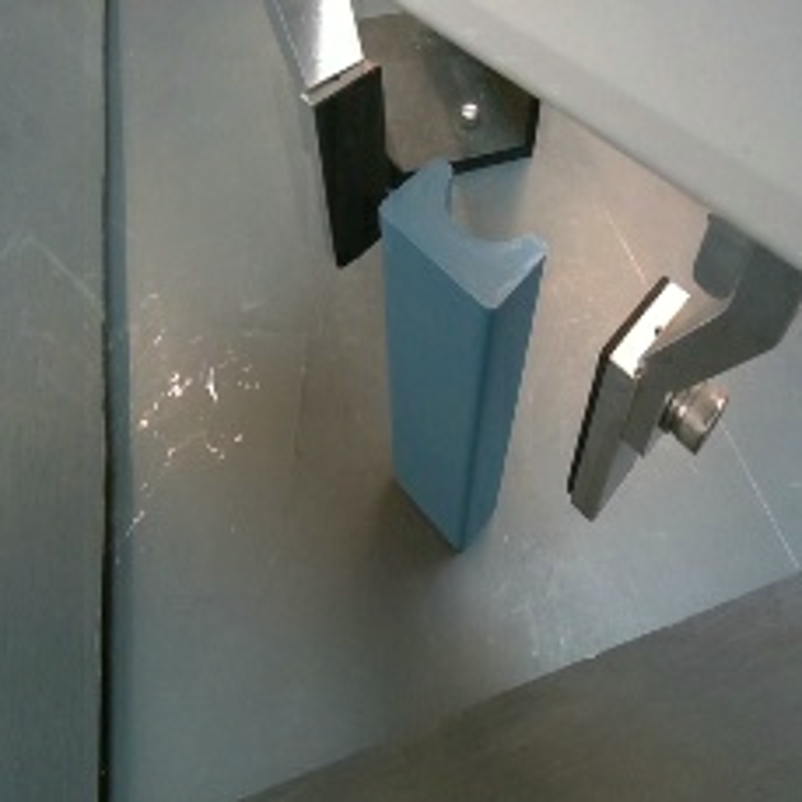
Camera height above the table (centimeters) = 19.2
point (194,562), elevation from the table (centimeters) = 0.0
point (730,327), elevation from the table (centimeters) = 12.5
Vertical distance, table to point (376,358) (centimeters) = 0.0
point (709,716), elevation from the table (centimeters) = 3.9
